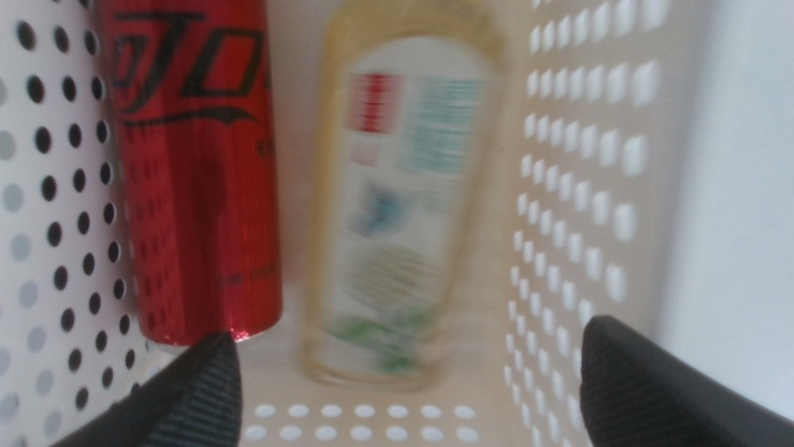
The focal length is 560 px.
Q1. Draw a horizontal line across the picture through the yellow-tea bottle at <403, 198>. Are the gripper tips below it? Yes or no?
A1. Yes.

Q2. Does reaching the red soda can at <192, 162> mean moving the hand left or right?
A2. Left.

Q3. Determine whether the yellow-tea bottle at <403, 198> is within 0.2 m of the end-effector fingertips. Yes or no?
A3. Yes.

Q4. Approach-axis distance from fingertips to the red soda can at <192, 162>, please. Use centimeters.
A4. 8.8 cm.

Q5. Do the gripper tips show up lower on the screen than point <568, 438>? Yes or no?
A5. No.

